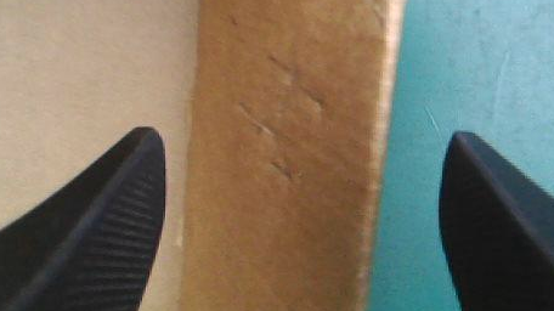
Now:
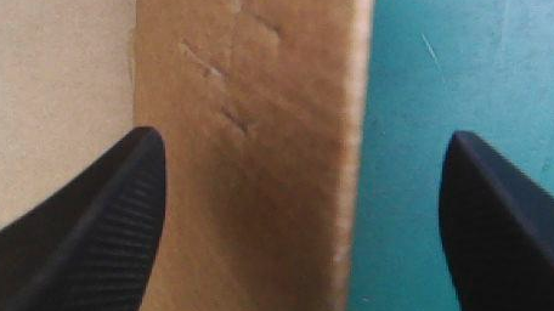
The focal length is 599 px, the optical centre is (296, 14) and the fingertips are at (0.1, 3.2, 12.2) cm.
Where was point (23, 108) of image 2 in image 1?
[77, 154]
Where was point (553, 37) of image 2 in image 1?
[538, 115]
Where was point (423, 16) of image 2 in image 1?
[427, 90]
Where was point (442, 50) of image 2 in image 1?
[443, 121]
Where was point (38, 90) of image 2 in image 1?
[92, 138]
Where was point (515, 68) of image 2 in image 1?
[505, 140]
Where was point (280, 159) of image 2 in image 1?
[318, 200]
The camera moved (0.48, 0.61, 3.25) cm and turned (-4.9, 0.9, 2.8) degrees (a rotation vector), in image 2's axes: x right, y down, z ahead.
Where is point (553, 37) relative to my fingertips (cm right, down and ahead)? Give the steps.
Match in image 1: (538, 115)
Lens distortion: small
With the camera's turn undone = (538, 115) rotated by (4.9, -0.9, -2.8) degrees = (528, 51)
Shift in x = 528 − 553 = -25 px
Pixels from centre = 528 − 296 = 232 px
Depth = (focal length × move right − pixels from centre × move ahead) / shift = (599 × 0.48 − 232 × 3.25) / (-25) = (287.52 − 754) / (-25) = -466.48 / (-25) = 18.7 cm
Right of the camera = (x − centre x) × depth / focal length = (553 − 296) × 18.7 / 599 = 8.0 cm
Down from the camera = (y − centre y) × depth / focal length = (37 − 14) × 18.7 / 599 = 0.7 cm
Offset = (right, down, depth) − fingertips = (8.0, 0.7, 18.7) − (0.1, 3.2, 12.2) = (7.9, -2.5, 6.5) cm
Between the fingers? no
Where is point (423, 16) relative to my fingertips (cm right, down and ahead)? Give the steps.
Match in image 1: (427, 90)
Lens distortion: small
With the camera's turn undone = (427, 90) rotated by (4.9, -0.9, -2.8) degrees = (419, 32)
Shift in y = 32 − 16 = 16 px
Pixels from centre = 32 − 14 = 18 px
Depth = (focal length × move down − pixels from centre × move ahead) / shift = (599 × 0.61 − 18 × 3.25) / 16 = (365.39 − 58.5) / 16 = 306.89 / 16 = 19.2 cm
Right of the camera = (x − centre x) × depth / focal length = (423 − 296) × 19.2 / 599 = 4.1 cm
Down from the camera = (y − centre y) × depth / focal length = (16 − 14) × 19.2 / 599 = 0.1 cm
Offset = (right, down, depth) − fingertips = (4.1, 0.1, 19.2) − (0.1, 3.2, 12.2) = (4.0, -3.1, 7.0) cm
Between the fingers? no
